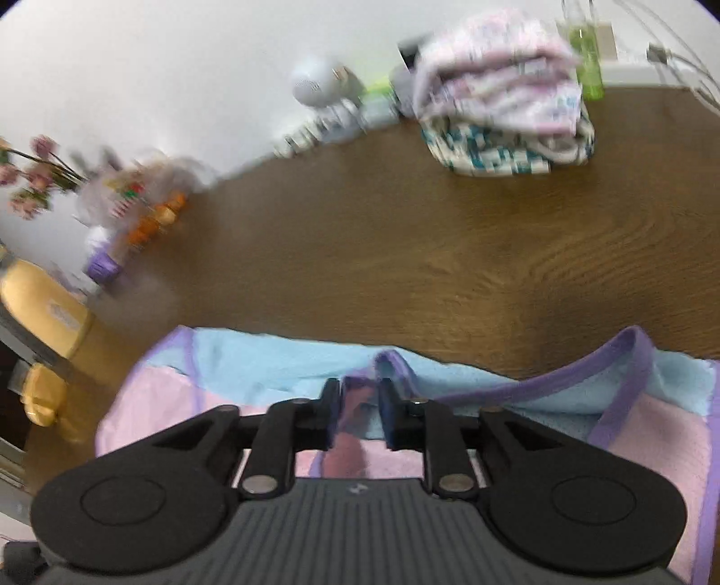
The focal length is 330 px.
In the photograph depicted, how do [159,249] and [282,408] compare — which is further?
[159,249]

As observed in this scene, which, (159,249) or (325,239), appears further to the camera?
(159,249)

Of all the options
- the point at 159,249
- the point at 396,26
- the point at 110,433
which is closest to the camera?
the point at 110,433

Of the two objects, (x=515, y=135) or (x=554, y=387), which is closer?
(x=554, y=387)

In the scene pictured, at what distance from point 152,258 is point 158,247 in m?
0.04

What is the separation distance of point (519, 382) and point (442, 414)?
76 millimetres

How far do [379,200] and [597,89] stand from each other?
30.2 centimetres

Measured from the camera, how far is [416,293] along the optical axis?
0.711ft

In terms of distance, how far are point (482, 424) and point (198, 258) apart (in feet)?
1.47

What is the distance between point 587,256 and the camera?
170 millimetres

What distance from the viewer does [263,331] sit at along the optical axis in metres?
0.27

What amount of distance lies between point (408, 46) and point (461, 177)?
0.23 m

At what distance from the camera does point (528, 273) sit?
185mm

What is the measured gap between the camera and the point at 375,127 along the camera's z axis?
16.77 inches

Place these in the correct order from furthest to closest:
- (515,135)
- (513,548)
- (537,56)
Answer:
(515,135), (537,56), (513,548)

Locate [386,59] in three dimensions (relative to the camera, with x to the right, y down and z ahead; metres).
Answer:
(0.038, -0.355, 0.387)

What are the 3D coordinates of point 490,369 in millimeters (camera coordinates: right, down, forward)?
(68, 32, 163)

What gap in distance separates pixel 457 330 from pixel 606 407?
95 millimetres

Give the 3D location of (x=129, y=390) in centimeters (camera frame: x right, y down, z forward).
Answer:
(-26.5, 9.6, 31.2)

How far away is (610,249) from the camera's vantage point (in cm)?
16.4

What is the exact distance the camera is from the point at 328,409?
10.0 centimetres

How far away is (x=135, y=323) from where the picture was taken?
424 millimetres

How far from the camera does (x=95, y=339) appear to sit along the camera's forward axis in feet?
1.66
